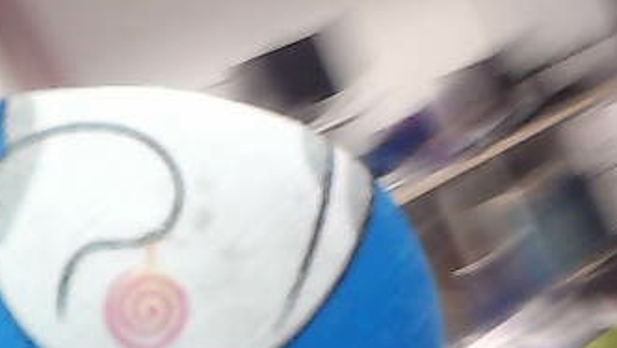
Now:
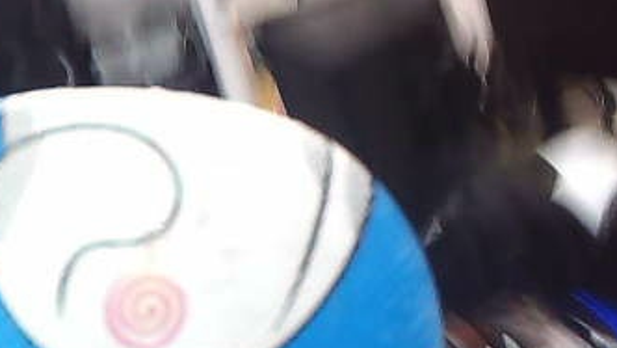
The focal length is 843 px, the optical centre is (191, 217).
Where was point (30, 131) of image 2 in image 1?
moved
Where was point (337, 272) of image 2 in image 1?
moved
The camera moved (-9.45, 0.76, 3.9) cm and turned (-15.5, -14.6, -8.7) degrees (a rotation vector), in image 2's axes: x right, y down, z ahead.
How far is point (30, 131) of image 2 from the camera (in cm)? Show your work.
In image 1: it moved, so can't triangulate
Depth by eye ≈ 7.7 cm
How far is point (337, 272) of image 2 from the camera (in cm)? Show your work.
In image 1: it moved, so can't triangulate
Depth by eye ≈ 7.8 cm
